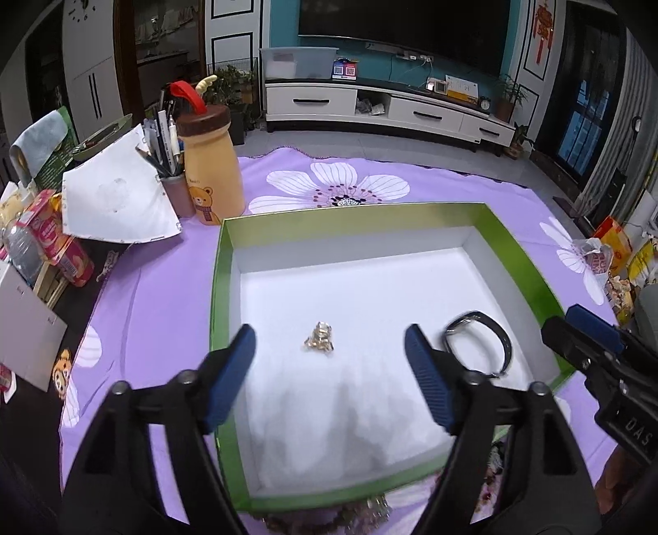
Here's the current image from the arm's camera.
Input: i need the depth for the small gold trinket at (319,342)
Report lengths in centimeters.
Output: 19 centimeters
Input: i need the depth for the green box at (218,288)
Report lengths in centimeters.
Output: 16 centimeters
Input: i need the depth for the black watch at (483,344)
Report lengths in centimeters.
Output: 21 centimeters
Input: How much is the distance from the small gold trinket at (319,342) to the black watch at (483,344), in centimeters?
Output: 16 centimeters
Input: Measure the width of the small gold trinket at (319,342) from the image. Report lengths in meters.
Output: 0.02 meters
